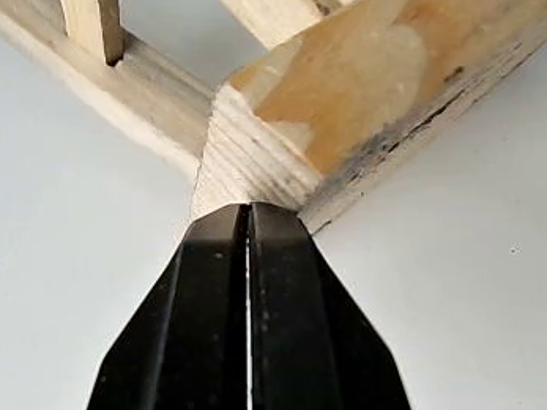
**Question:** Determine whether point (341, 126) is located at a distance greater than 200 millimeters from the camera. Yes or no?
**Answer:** No.

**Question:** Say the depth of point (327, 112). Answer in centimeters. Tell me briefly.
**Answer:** Looking through the camera, point (327, 112) is about 8.5 centimeters away.

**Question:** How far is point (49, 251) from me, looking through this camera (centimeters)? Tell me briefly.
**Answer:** Looking through the camera, point (49, 251) is about 20.3 centimeters away.

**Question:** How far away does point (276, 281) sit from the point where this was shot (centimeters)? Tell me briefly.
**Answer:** From where the picture was taken, point (276, 281) is about 7.1 centimeters away.

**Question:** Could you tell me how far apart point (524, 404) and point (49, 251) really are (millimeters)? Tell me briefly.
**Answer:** The distance of point (524, 404) from point (49, 251) is about 199 millimeters.

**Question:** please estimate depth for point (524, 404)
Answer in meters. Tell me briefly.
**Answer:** The distance from the camera to point (524, 404) is 0.190 meters.

